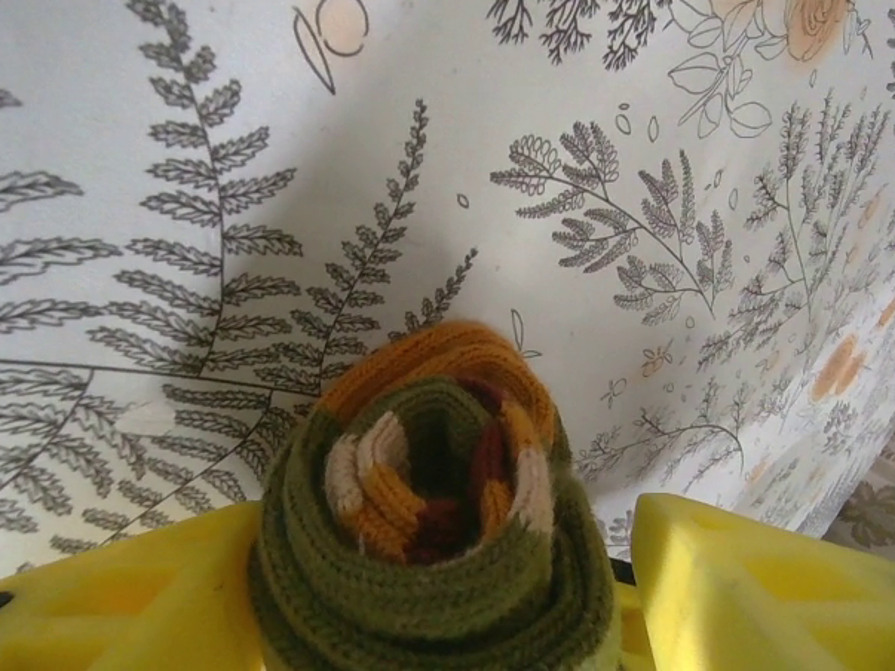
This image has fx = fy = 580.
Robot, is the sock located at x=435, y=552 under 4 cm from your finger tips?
yep
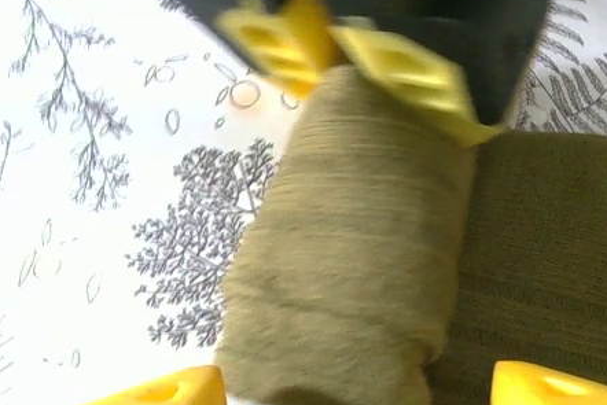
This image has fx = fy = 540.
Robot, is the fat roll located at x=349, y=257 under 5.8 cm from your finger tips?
yep
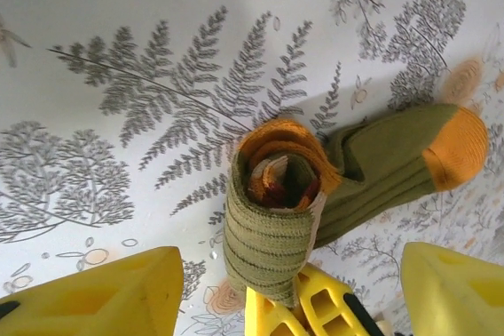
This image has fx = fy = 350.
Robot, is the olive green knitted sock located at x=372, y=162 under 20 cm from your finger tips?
yep
